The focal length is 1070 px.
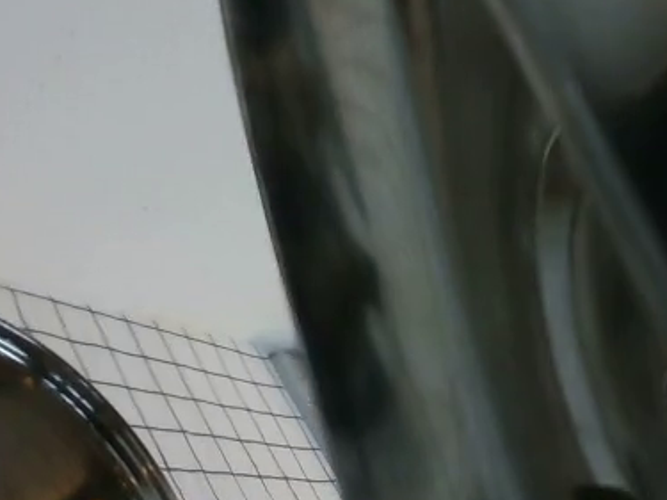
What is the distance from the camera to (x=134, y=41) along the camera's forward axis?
70.1cm

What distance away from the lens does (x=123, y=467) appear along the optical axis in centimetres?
56.7

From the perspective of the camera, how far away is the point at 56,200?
78.4 cm

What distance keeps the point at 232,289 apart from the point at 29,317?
0.760 ft

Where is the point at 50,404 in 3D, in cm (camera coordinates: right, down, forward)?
(-14.9, 8.2, 57.0)

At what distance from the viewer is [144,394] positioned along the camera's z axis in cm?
90.4

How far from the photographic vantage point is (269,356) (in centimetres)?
115.2

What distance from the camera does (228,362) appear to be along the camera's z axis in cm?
106.9

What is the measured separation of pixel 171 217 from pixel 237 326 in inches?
9.21

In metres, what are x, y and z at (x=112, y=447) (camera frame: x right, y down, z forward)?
(-0.117, 0.105, 0.570)

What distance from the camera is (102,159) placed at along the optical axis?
2.541 ft

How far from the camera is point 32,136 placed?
721 millimetres

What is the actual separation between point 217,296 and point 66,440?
1.485ft

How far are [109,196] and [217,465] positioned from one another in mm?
257

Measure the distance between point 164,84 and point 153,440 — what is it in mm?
290

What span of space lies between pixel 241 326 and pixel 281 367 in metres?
0.089

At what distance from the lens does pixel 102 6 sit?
2.175 ft

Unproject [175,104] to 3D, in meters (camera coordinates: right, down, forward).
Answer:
(-0.111, -0.103, 0.769)
